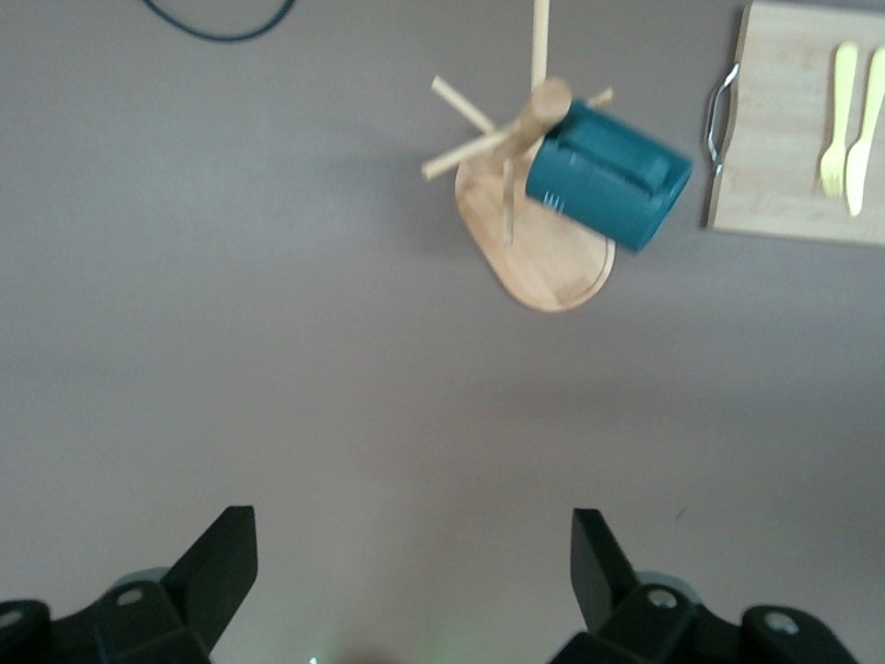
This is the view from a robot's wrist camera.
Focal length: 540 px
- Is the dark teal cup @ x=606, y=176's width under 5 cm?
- no
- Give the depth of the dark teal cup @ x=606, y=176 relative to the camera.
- 35.7 cm
